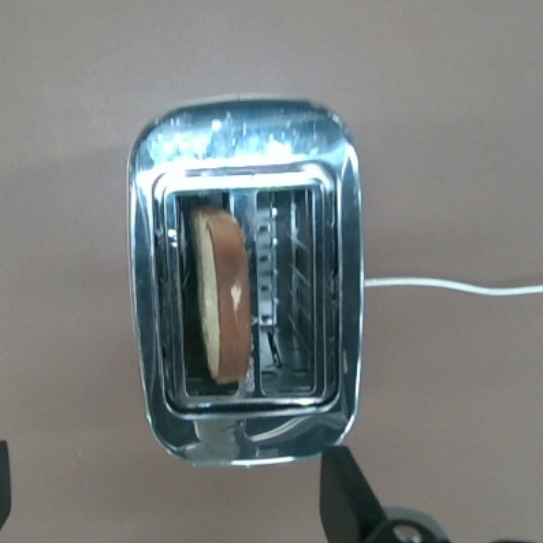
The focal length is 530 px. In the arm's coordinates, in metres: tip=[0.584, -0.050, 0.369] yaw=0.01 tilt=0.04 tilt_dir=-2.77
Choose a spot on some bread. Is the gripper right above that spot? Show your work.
Bread: pixel (219, 296)
Spot straight below the gripper: (197, 316)
Offset right in the picture ~ 0.015 m
Offset up in the picture ~ 0.024 m
Picture right, in the arm's axes = (cos(yaw), sin(yaw)) = (cos(0.01), sin(0.01)) = (1.000, 0.010)
Picture up, in the arm's axes = (-sin(yaw), cos(yaw)) = (-0.010, 1.000)
Move = offset right * picture right + offset up * picture up = 0.015 * (1.000, 0.010) + 0.024 * (-0.010, 1.000) = (0.015, 0.024) m
Goal = tip + move = (0.584, -0.050) + (0.015, 0.024) = (0.599, -0.026) m
Length of the move = sqrt(0.015**2 + 0.024**2) = 0.028 m
Lined up (within 0.02 m)? 0.028 >= 0.02, so no
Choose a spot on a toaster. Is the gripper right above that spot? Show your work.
Toaster: pixel (244, 148)
Spot straight below the gripper: (197, 316)
Offset right in the picture ~ 0.032 m
Offset up in the picture ~ 0.110 m
Picture right, in the arm's axes = (cos(yaw), sin(yaw)) = (cos(0.01), sin(0.01)) = (1.000, 0.010)
Picture up, in the arm's axes = (-sin(yaw), cos(yaw)) = (-0.010, 1.000)
Move = offset right * picture right + offset up * picture up = 0.032 * (1.000, 0.010) + 0.110 * (-0.010, 1.000) = (0.031, 0.110) m
Goal = tip + move = (0.584, -0.050) + (0.031, 0.110) = (0.615, 0.060) m
Length of the move = sqrt(0.031**2 + 0.110**2) = 0.114 m
Lined up (within 0.02 m)? 0.114 >= 0.02, so no
